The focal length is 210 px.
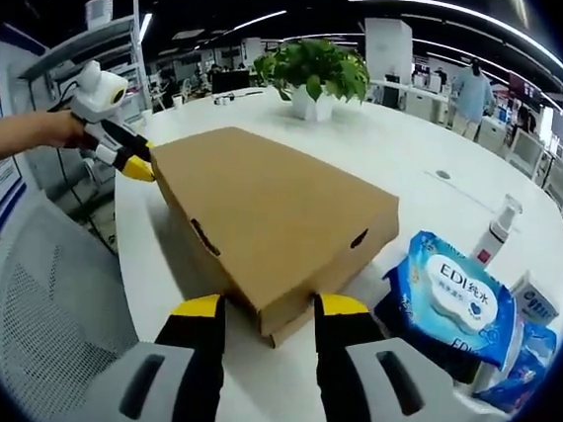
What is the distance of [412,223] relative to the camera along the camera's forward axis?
0.266 m

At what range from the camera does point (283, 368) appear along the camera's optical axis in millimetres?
142

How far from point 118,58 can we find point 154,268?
4.111 meters

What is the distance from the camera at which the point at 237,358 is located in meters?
0.149

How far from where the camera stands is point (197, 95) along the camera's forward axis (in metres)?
4.695

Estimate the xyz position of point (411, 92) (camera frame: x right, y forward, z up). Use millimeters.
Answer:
(1878, 2175, 1647)

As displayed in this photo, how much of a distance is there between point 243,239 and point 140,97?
2320mm

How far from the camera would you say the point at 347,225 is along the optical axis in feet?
0.427

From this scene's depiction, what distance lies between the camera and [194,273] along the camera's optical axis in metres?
0.221

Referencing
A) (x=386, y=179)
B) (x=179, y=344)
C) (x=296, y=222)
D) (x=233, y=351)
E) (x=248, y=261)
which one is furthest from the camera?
(x=386, y=179)

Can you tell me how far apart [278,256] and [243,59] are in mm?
6783

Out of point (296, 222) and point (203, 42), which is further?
point (203, 42)

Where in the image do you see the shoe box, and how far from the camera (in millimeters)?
[273,213], 137 millimeters

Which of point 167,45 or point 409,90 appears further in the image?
point 167,45

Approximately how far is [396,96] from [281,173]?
5.026 m

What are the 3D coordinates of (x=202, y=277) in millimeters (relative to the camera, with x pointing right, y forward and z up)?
(-88, 217, -76)

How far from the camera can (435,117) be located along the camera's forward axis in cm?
225.9

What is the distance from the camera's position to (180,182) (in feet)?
0.565
